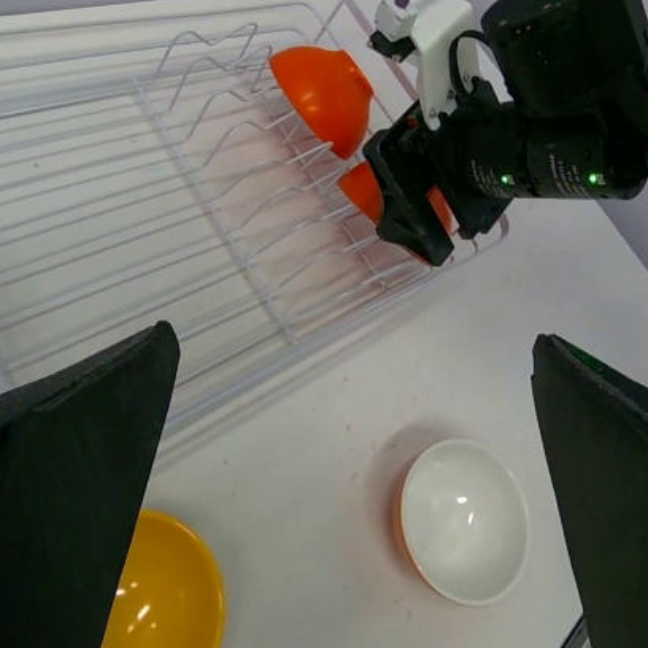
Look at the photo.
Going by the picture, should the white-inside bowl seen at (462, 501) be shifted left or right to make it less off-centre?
left

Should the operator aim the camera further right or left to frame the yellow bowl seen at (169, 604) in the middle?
left

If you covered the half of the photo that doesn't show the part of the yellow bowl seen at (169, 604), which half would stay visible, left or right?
left

